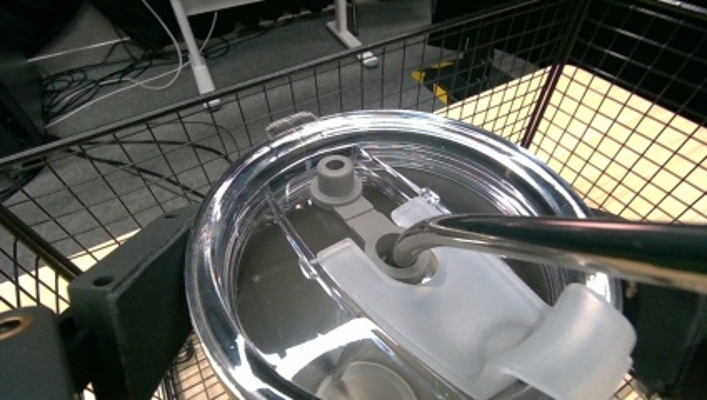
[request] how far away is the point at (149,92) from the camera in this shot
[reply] 160.0 cm.
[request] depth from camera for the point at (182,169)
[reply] 131.0 cm.
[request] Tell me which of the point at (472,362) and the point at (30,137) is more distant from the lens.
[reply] The point at (30,137).
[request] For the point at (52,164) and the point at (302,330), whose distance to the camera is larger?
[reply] The point at (52,164).
